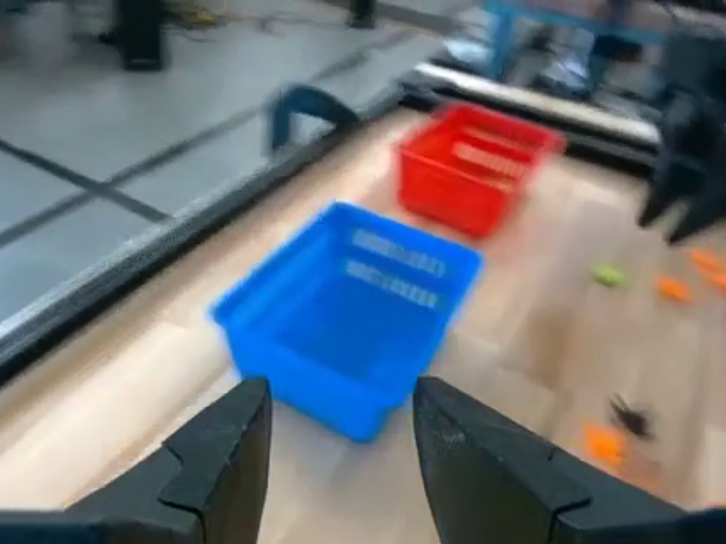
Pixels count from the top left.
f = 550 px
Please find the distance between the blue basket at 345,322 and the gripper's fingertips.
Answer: 272mm
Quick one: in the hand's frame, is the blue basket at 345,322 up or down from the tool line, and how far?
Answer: down: 83mm
